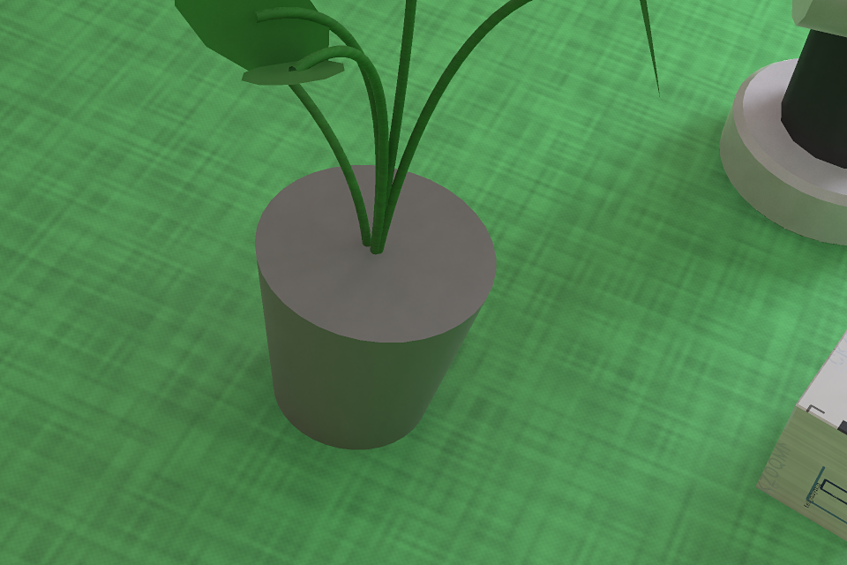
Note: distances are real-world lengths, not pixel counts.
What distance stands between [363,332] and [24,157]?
0.25m

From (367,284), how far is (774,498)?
21.9 centimetres

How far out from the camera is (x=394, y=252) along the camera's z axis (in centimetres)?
73.2

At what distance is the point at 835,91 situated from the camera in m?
0.87

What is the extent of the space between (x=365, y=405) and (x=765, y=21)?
422mm

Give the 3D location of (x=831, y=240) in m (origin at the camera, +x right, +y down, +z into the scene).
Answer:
(0.211, -0.022, 0.903)

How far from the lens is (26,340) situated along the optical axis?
2.588 feet

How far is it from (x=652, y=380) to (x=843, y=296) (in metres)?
0.13

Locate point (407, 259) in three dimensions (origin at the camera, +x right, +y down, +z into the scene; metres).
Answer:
(-0.007, -0.010, 0.730)

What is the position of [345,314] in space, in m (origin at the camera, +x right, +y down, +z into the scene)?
(-0.032, 0.013, 0.705)

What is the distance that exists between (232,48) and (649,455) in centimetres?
30.8

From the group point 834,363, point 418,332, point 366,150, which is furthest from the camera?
point 366,150

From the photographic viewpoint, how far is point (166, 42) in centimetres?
94.0

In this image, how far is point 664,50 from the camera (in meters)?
1.00

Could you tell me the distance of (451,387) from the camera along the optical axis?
0.81 meters

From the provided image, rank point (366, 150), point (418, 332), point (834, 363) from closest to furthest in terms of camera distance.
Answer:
point (418, 332), point (834, 363), point (366, 150)

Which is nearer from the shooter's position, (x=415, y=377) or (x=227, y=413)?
(x=415, y=377)

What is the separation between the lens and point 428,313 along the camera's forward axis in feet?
2.33

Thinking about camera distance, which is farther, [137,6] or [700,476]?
[137,6]

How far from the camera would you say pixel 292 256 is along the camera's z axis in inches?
28.42

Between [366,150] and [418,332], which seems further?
[366,150]

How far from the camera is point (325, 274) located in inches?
28.26

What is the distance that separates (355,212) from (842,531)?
0.851ft
